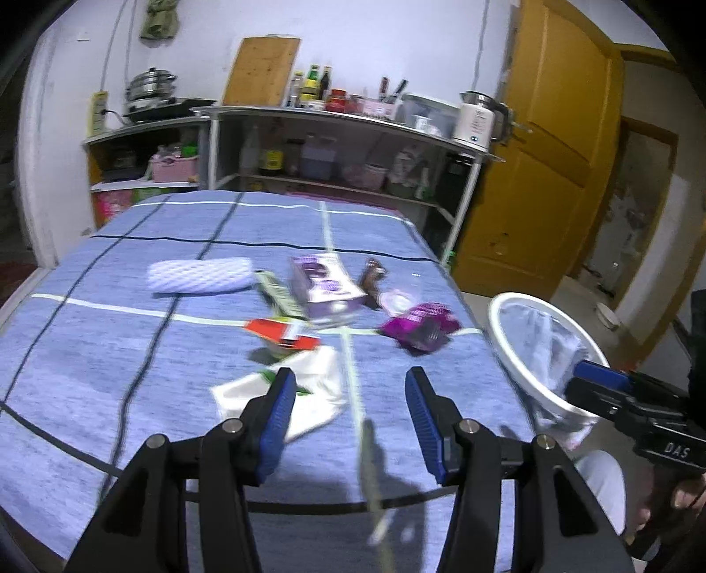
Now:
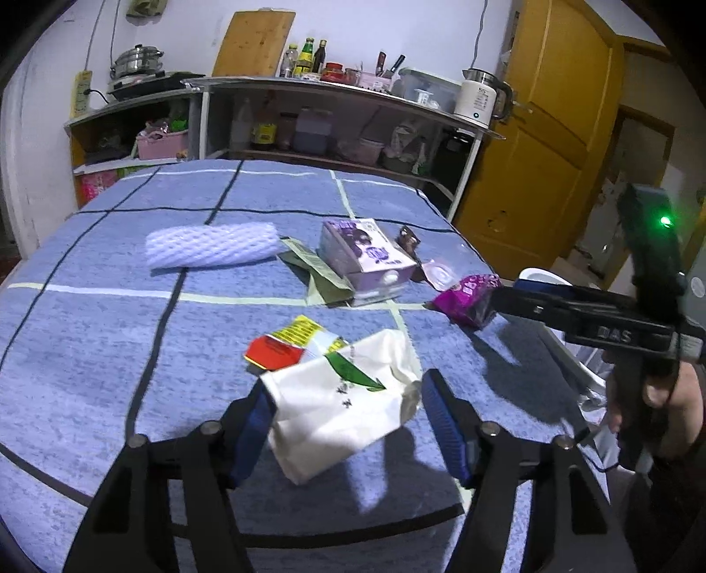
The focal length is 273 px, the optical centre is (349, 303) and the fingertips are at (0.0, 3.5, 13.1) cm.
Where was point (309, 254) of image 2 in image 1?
[277, 285]
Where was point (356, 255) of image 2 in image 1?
[307, 288]
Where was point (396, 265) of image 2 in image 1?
[345, 295]
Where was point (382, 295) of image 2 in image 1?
[335, 321]
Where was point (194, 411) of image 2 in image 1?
[172, 401]
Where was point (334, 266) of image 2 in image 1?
[296, 295]
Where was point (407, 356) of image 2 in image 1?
[333, 370]
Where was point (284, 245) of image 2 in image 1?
[257, 277]
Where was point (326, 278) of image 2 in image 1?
[283, 306]
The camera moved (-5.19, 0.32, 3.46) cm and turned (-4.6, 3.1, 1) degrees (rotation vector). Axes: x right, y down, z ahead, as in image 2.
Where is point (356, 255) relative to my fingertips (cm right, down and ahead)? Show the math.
Match in image 1: (307, 288)
Lens distortion: small
Without the rotation = (307, 288) rotated by (4.6, -3.1, -1) degrees = (291, 266)
Shift in x = 291 - 356 = -65 px
Pixels from centre = 291 - 349 = -58 px
Depth = (focal length * move right - pixels from centre * move ahead) / shift = (273 * (-5.19) - (-58) * 3.46) / (-65) = (-1416.87 - (-200.68)) / (-65) = -1216.19 / (-65) = 18.7 cm
Right of the camera = (x - centre x) * depth / focal length = (356 - 349) * 18.7 / 273 = 0.5 cm
Down from the camera = (y - centre y) * depth / focal length = (255 - 303) * 18.7 / 273 = -3.3 cm
From the fingertips = (right, down, depth) - fingertips = (0.5, -3.3, 18.7) - (0.0, 3.5, 13.1) = (0.5, -6.8, 5.6) cm
Between the fingers? no
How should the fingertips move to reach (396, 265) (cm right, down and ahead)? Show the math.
Match in image 1: (345, 295)
Lens distortion: small
Without the rotation = (345, 295) rotated by (4.6, -3.1, -1) degrees = (330, 273)
Shift in x = 330 - 396 = -66 px
Pixels from centre = 330 - 349 = -19 px
Depth = (focal length * move right - pixels from centre * move ahead) / shift = (273 * (-5.19) - (-19) * 3.46) / (-66) = (-1416.87 - (-65.74)) / (-66) = -1351.13 / (-66) = 20.5 cm
Right of the camera = (x - centre x) * depth / focal length = (396 - 349) * 20.5 / 273 = 3.5 cm
Down from the camera = (y - centre y) * depth / focal length = (265 - 303) * 20.5 / 273 = -2.9 cm
From the fingertips = (right, down, depth) - fingertips = (3.5, -2.9, 20.5) - (0.0, 3.5, 13.1) = (3.5, -6.4, 7.4) cm
Between the fingers? no
